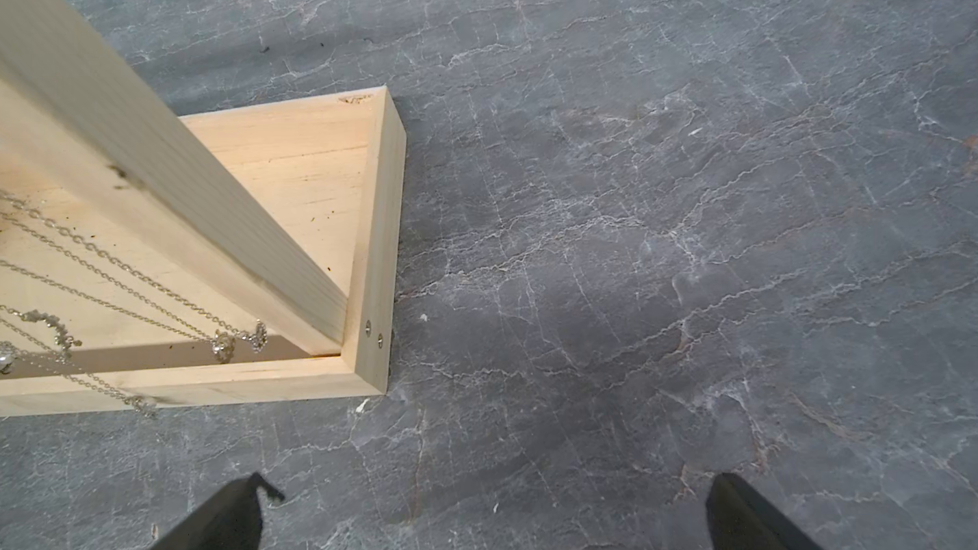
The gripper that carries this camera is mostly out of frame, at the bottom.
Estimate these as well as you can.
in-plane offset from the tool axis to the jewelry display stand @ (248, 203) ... left 0.07 m, up 0.04 m
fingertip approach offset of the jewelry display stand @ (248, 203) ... 0.06 m
